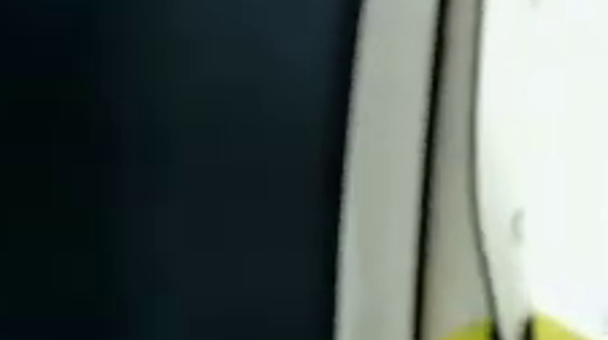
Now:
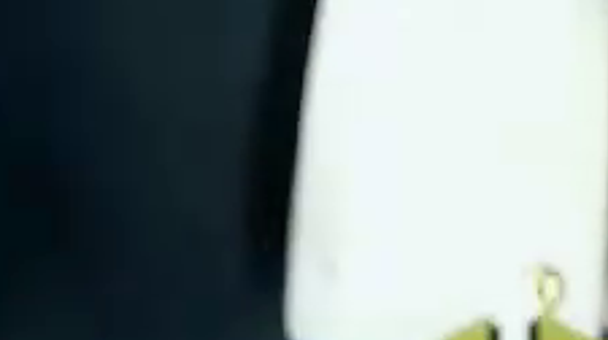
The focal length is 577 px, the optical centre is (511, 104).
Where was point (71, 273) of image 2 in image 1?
out of view
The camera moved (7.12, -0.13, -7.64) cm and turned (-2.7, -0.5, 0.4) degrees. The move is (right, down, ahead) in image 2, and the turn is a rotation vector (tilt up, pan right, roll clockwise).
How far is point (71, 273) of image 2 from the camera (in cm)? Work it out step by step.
Same point in image 1: out of view, so can't triangulate
Depth: about 16.8 cm
